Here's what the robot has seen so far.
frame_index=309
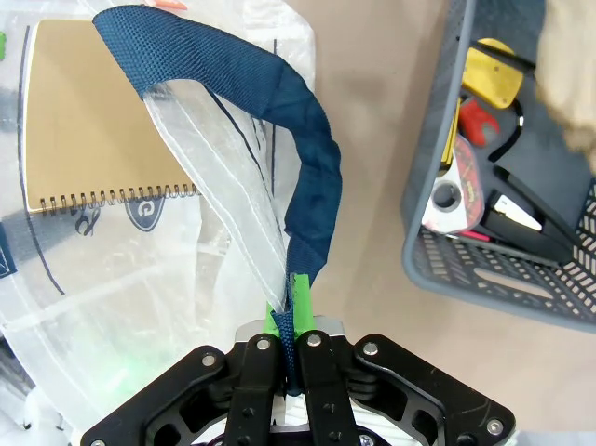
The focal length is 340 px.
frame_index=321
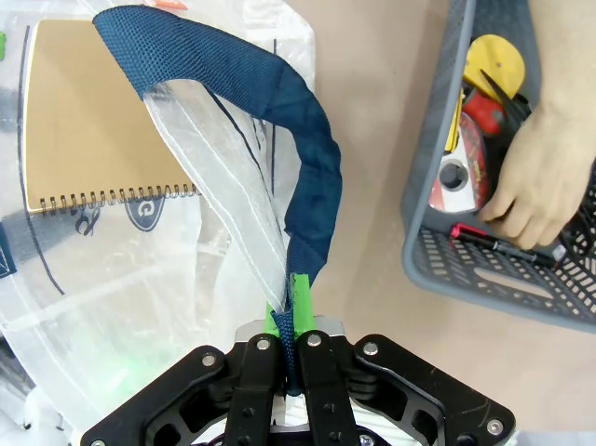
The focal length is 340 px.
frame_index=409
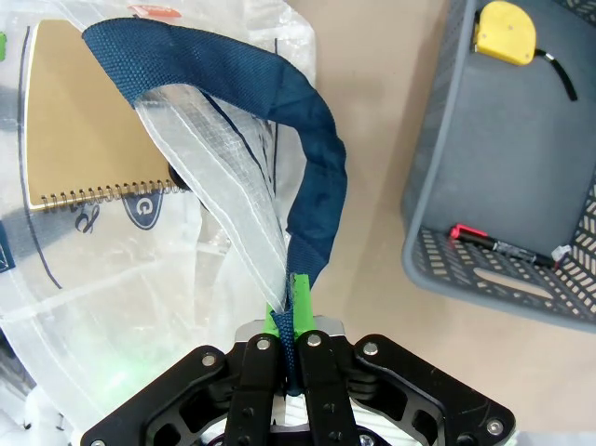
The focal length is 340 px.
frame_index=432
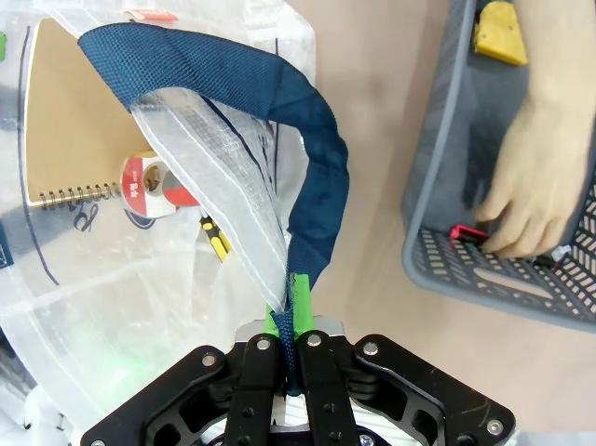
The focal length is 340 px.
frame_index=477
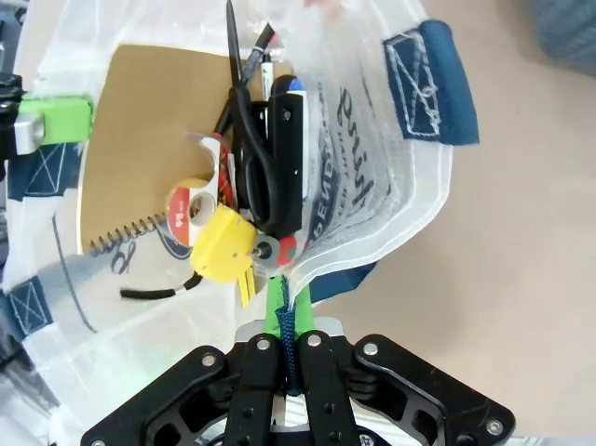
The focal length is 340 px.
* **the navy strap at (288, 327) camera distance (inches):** 4.7
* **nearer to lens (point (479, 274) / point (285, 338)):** point (285, 338)
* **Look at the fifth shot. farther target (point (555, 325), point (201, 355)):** point (555, 325)
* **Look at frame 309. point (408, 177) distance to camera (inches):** 12.2
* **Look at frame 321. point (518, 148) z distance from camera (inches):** 8.9
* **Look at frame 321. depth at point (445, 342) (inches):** 13.7
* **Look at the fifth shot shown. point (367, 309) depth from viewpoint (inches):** 13.8
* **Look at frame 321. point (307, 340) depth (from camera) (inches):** 4.1
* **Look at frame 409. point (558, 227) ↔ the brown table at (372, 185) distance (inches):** 8.7
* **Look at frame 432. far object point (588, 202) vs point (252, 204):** point (588, 202)
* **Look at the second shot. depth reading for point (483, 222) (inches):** 12.1
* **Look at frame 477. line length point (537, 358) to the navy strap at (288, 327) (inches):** 14.9
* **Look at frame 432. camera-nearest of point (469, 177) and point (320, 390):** point (320, 390)
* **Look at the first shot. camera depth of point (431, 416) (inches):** 3.2
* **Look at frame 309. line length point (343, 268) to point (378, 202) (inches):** 3.1
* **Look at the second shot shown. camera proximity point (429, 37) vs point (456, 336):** point (429, 37)
